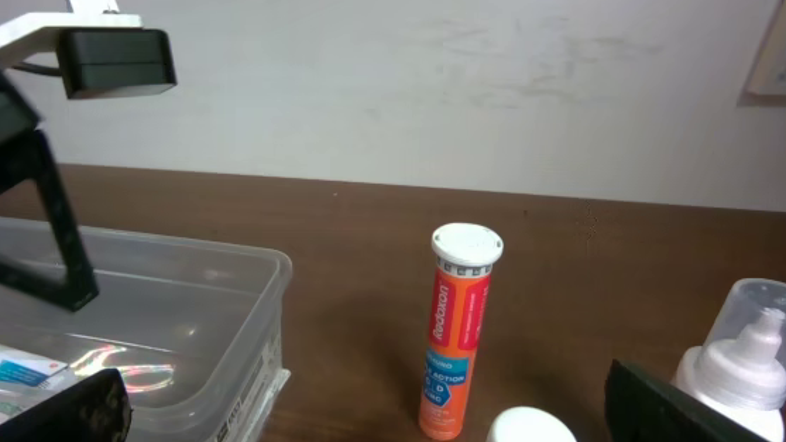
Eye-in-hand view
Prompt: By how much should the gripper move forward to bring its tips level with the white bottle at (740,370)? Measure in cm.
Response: ~7.0 cm

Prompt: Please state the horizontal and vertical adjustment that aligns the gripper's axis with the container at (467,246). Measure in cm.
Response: right by 5.6 cm; down by 2.9 cm

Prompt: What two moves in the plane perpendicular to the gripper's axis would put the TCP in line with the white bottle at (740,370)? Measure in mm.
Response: right by 156 mm; down by 57 mm

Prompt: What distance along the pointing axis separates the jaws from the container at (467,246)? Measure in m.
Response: ~0.124 m

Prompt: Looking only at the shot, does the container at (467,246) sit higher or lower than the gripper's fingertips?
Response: higher

